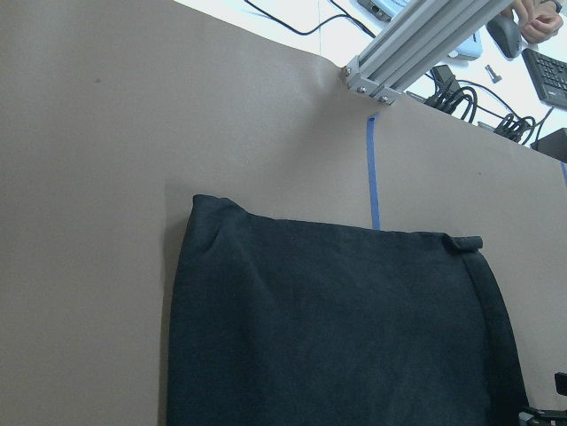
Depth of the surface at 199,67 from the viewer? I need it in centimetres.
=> ~38.4 cm.
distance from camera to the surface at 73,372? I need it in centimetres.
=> ~25.7 cm.
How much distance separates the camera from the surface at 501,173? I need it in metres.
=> ~0.566 m.
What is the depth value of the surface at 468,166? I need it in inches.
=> ~21.0 in.
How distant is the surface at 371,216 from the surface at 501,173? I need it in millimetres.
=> ~259 mm.
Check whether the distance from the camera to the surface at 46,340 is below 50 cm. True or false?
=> True.
